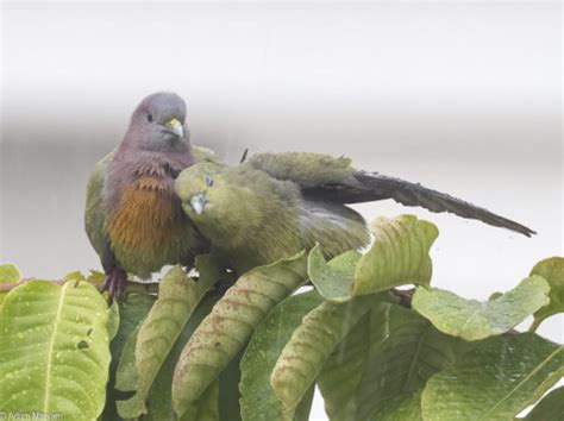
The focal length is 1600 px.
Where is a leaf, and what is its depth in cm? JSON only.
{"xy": [481, 312], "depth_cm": 102.7}
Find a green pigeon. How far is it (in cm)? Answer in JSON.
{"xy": [300, 206], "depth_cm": 124.1}
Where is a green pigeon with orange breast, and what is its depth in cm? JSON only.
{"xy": [144, 195], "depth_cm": 125.4}
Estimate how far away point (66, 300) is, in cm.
111.2
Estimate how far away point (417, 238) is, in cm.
106.2
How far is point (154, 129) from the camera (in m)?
1.289
